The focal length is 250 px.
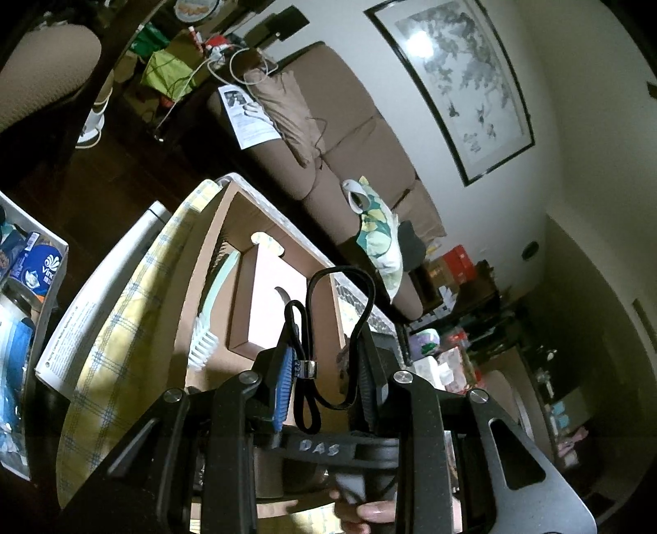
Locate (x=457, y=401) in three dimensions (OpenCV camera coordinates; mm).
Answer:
(43, 45, 66)

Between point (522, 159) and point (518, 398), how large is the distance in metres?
2.236

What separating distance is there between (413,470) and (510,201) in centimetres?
290.9

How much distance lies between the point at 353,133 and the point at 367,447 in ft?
5.393

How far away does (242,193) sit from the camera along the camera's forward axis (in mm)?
323

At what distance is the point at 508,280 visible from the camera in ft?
9.714

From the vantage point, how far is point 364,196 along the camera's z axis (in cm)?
136.8

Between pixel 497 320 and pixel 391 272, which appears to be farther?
pixel 497 320

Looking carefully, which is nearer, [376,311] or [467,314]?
[376,311]

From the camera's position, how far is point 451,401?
67mm

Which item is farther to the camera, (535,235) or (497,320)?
(497,320)

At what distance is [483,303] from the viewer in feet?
8.077

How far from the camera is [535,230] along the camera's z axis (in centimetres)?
239.3

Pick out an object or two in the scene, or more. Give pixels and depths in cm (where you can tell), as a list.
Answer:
- brown sofa (328,135): 141.3 cm
- yellow checked cloth (122,328): 18.2 cm
- cardboard box (205,263): 20.9 cm
- looped black cord (341,324)

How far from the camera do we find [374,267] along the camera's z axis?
4.268ft

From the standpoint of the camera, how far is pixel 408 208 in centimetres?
177.3

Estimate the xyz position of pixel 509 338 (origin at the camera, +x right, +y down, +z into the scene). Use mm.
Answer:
(2654, 1060, 2871)

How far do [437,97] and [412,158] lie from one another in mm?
542
